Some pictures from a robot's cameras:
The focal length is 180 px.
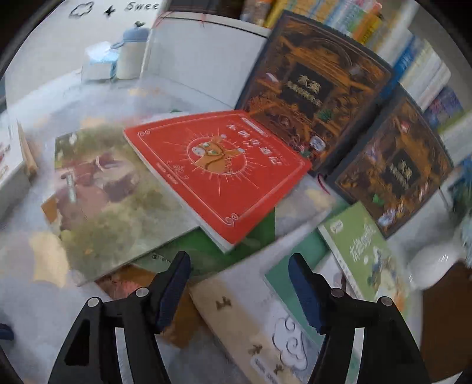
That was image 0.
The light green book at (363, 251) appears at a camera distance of 21.3 cm.
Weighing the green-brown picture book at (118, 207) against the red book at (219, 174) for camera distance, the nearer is the green-brown picture book.
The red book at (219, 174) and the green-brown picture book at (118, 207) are 10.7 cm apart.
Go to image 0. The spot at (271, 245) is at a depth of 17.1 cm.
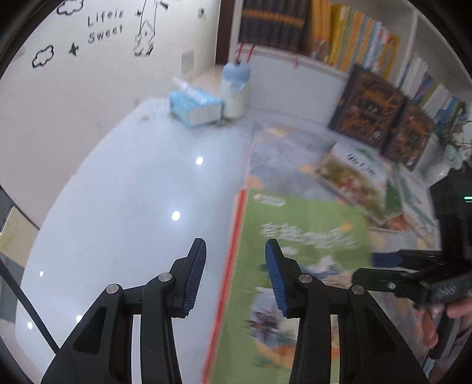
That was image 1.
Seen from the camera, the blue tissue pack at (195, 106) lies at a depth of 35.6 cm.
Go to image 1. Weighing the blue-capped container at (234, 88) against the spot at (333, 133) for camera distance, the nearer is the blue-capped container at (234, 88).
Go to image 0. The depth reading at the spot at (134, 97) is 26.6 cm.
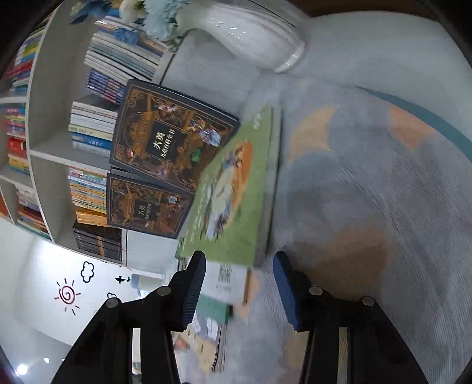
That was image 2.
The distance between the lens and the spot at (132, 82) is 23.1 cm.
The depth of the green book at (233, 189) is 19.5 cm.
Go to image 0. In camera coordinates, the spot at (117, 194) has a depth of 13.4 cm.
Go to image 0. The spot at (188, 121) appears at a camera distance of 23.0 cm.
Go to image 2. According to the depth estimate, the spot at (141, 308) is 6.6 cm from the camera.
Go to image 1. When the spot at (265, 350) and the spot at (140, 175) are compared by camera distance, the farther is the spot at (140, 175).
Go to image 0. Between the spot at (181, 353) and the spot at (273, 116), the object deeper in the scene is the spot at (273, 116).
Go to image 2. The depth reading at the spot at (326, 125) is 11.8 cm.
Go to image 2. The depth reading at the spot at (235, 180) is 19.7 cm.
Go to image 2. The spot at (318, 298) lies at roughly 7.2 cm from the camera.
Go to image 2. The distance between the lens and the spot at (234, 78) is 28.8 cm.
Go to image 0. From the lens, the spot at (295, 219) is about 22.6 cm away.
